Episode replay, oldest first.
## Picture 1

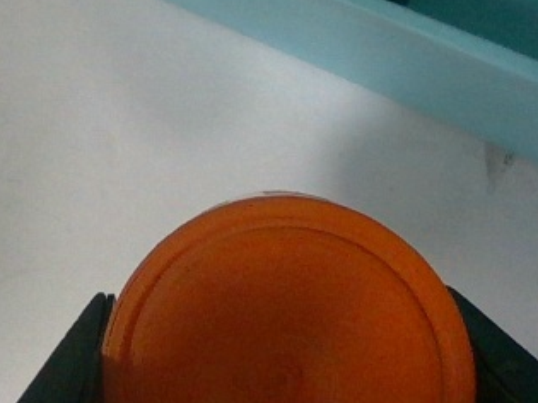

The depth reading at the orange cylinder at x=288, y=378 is 9 cm.
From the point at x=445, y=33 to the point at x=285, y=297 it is 8 cm.
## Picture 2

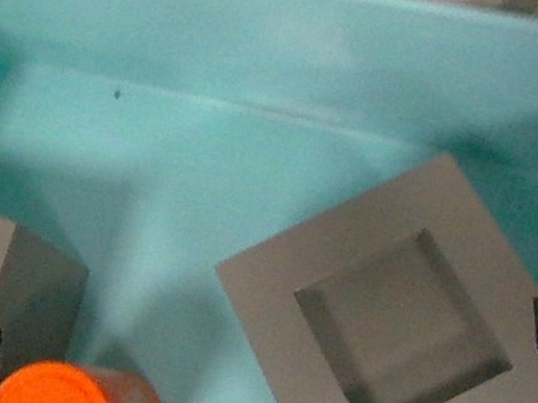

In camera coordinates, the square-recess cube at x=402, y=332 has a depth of 23 cm.
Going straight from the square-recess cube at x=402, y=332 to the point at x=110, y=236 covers 16 cm.
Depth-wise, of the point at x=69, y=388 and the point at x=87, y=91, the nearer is the point at x=69, y=388.
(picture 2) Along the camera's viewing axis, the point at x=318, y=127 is 34 cm out.
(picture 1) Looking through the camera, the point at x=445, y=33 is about 14 cm away.
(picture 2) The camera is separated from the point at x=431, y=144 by 32 cm.
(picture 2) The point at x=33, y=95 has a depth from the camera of 36 cm.
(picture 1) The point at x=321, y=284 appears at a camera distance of 9 cm.
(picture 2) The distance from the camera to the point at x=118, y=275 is 32 cm.
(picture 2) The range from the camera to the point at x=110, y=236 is 33 cm.
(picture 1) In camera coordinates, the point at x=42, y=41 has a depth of 26 cm.
